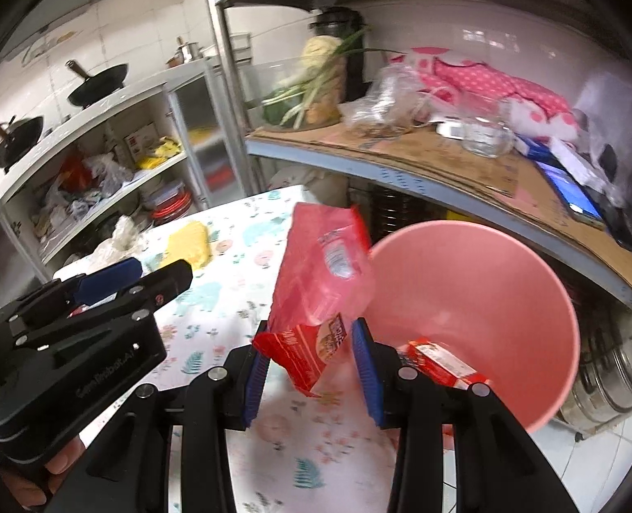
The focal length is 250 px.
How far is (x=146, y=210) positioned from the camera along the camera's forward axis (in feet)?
3.44

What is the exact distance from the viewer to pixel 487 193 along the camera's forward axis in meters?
0.24

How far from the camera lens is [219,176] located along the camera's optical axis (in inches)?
30.42

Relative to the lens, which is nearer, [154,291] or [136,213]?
[154,291]

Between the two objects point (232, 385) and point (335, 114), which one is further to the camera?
point (335, 114)

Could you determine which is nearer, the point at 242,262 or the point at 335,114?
the point at 242,262

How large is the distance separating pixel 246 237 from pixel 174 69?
0.84 m

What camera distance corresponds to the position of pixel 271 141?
18.19 inches

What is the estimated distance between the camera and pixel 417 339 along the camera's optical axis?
0.35 metres

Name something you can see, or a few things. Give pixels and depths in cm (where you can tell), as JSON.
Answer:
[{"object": "floral table", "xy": [213, 302], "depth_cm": 22.7}, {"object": "pink bin", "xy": [475, 302], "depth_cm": 26.7}, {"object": "steel pot", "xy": [610, 384]}, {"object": "red plastic snack wrapper", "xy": [319, 286]}, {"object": "red box", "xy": [442, 364], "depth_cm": 30.4}]

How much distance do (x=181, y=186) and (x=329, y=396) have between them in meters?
1.10

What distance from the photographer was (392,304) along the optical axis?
0.26 metres

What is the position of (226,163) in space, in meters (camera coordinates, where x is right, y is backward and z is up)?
(-0.266, -0.681, 0.279)

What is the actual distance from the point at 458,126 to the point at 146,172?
1050mm

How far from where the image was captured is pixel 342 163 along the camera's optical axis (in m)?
0.39

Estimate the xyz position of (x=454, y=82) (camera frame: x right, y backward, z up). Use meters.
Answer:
(0.293, -0.379, 0.368)

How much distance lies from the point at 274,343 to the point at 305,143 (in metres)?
0.40

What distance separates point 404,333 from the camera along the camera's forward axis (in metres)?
0.32
